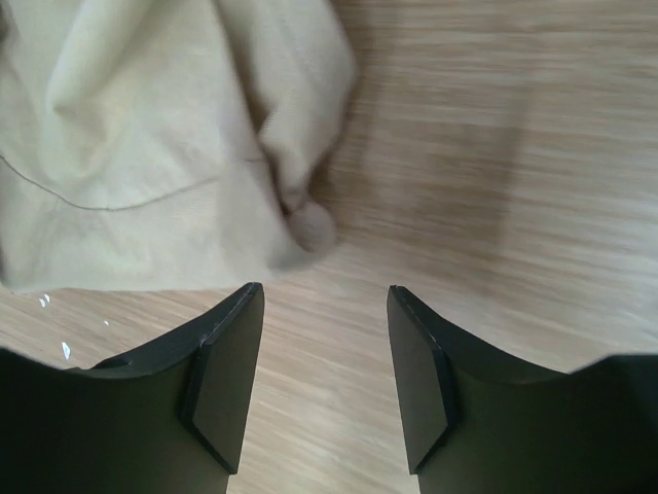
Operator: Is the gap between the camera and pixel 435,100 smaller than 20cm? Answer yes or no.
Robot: yes
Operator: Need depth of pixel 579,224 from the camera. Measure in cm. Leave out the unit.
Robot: 13.0
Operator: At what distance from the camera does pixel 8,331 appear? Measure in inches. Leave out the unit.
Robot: 13.5
